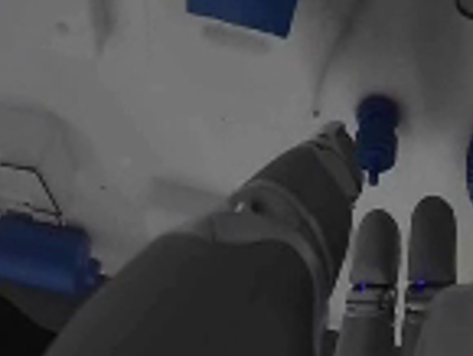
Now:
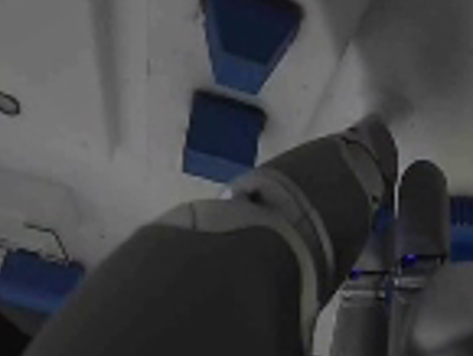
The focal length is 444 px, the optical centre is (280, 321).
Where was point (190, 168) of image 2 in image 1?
out of view
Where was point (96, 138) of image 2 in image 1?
[75, 10]
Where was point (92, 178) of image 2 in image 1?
[82, 93]
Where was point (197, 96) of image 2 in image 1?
out of view
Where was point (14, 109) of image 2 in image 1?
out of view
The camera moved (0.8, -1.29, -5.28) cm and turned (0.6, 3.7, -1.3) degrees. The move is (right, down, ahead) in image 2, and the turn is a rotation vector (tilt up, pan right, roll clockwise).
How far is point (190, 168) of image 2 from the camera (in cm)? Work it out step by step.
In image 1: out of view, so can't triangulate
Depth by eye ≈ 12.7 cm
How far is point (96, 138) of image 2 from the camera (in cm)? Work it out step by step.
In image 1: (75, 10)
Lens distortion: too large to triangulate
Depth by eye ≈ 15.0 cm
